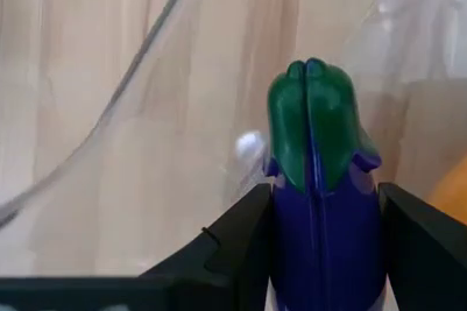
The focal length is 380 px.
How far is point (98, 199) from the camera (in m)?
0.19
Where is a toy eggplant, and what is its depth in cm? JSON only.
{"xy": [328, 268], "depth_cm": 7.8}
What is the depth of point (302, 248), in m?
0.08
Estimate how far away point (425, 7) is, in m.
0.13
